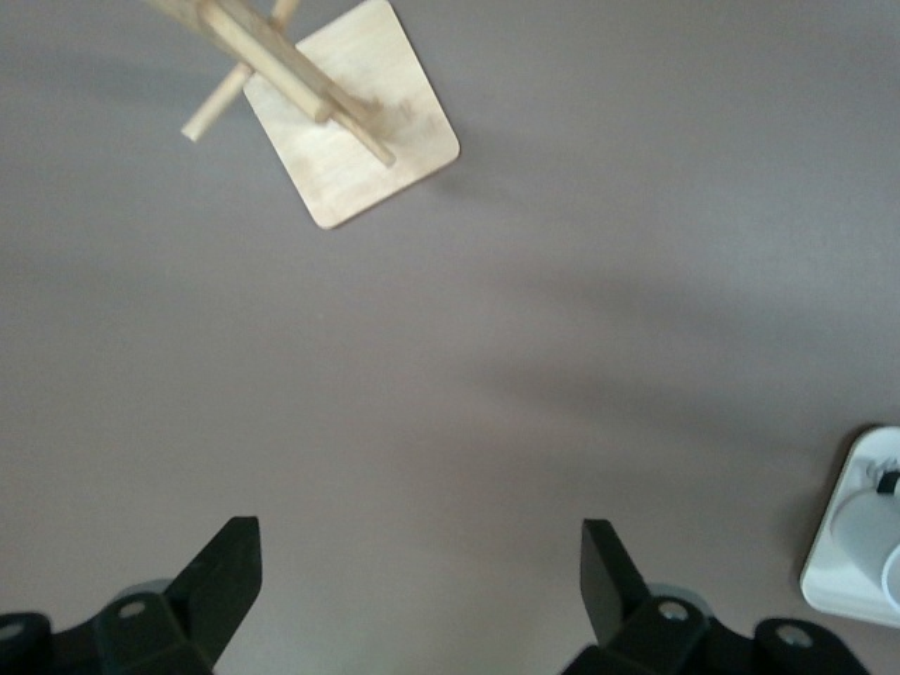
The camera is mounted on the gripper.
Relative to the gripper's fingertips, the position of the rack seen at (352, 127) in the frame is higher.
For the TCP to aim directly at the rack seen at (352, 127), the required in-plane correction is 0.062 m left and 0.194 m up.
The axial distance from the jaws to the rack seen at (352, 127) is 0.236 m.
